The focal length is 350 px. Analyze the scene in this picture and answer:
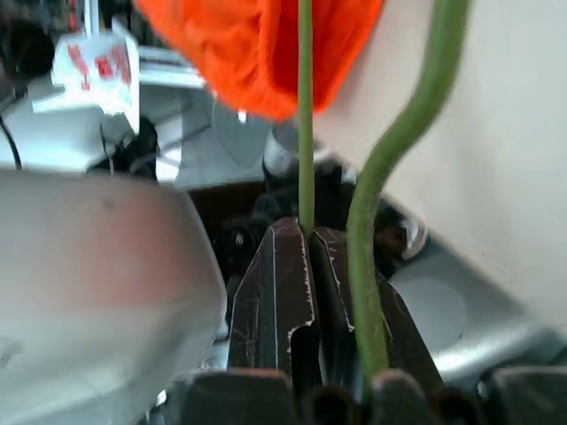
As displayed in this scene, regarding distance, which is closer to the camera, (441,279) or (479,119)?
(479,119)

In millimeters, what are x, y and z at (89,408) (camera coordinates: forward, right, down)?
(193, -107, 111)

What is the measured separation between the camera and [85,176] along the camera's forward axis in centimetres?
25.3

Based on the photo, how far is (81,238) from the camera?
211 mm

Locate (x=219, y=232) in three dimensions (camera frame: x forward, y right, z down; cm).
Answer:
(30.1, -5.2, 1.8)

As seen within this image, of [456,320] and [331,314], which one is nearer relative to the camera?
[331,314]

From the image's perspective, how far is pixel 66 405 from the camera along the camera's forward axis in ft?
0.602

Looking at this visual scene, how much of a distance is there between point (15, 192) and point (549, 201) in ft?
0.900

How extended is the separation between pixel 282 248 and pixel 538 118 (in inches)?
4.12

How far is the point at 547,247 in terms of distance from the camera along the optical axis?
12.7 centimetres

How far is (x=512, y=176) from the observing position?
0.129m

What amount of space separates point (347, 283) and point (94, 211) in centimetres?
21.2

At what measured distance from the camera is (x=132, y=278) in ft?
0.691

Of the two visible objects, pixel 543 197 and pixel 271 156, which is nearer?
pixel 543 197

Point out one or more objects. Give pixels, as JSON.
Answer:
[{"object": "shorts", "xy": [257, 43]}]

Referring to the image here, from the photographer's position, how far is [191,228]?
267mm

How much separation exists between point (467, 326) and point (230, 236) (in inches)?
7.61

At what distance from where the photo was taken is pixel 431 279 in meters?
0.262
